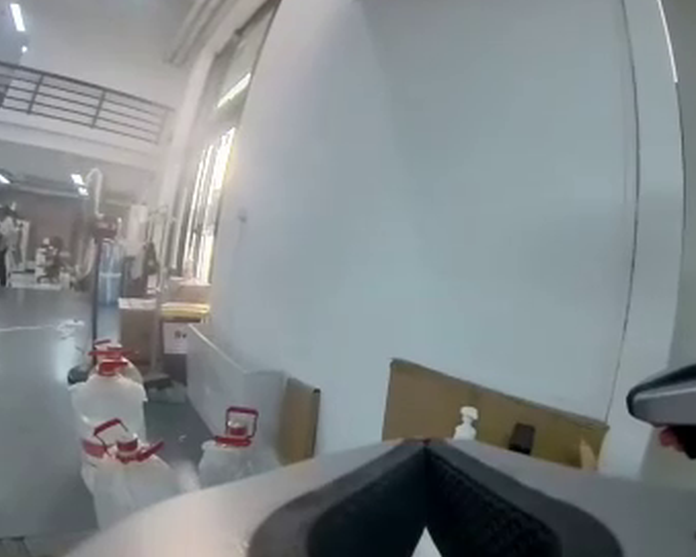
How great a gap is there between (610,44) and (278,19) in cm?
257.8

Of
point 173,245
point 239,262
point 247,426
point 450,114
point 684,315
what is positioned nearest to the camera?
point 684,315

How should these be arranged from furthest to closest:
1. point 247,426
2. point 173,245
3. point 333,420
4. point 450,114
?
point 173,245
point 333,420
point 247,426
point 450,114

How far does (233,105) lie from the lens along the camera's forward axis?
136.83 inches

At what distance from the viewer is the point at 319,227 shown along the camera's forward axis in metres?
1.299

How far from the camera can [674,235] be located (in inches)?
15.84

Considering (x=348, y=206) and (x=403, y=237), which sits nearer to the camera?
(x=403, y=237)

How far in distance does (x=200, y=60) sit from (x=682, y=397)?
253.01 inches

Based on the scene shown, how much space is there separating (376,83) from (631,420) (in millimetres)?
1373

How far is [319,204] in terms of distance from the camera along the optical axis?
4.307ft

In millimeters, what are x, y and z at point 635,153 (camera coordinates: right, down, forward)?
(613, -286, 468)

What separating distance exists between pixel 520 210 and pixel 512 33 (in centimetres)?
58.5

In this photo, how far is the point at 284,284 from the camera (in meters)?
1.466

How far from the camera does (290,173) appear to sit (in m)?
1.535

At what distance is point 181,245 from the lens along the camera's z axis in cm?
416.1

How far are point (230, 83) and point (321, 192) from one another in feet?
12.170

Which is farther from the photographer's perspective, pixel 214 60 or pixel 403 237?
pixel 214 60

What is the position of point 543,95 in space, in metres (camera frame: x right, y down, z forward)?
(0.488, -0.491, 0.634)

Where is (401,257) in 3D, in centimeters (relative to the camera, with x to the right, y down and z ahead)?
(16.4, -6.5, 95.0)

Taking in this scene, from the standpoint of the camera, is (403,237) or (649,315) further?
(403,237)

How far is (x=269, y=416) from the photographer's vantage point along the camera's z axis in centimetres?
129.7

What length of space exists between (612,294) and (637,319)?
0.243ft

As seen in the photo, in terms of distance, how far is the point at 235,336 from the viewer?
187.2 centimetres
